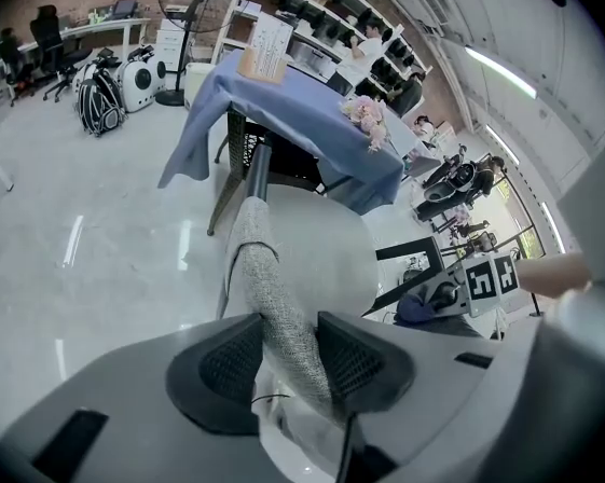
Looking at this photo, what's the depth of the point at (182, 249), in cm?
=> 63.0 cm
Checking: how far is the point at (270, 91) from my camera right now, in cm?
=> 22.9 cm
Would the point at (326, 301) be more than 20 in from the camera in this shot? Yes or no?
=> no
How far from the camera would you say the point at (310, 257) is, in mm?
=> 378 mm
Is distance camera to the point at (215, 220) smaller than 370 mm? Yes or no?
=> no
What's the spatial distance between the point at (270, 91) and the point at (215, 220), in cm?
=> 58.0 cm
